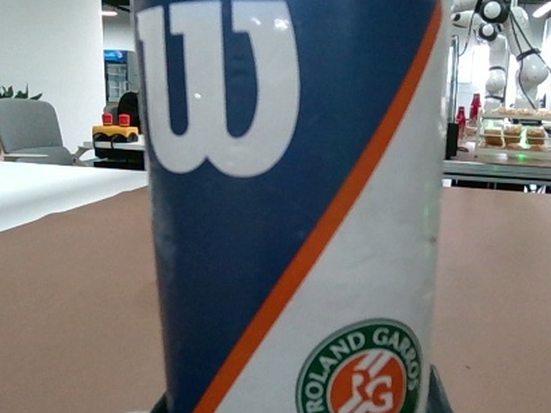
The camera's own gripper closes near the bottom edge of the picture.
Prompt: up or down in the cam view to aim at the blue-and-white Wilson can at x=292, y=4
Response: Up.

